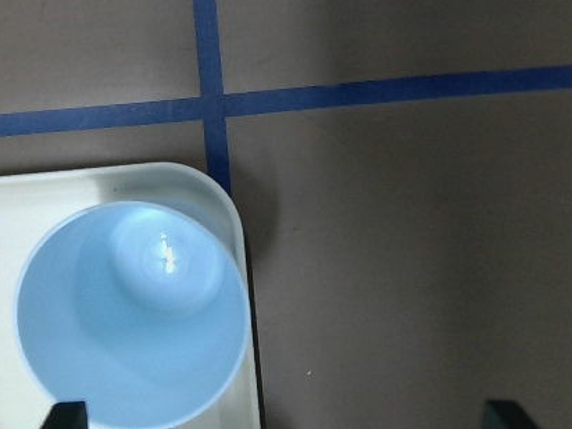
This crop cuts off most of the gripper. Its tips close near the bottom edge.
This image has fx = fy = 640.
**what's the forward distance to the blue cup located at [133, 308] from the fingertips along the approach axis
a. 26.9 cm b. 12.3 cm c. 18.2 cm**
b

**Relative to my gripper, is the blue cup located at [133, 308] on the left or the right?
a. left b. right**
a

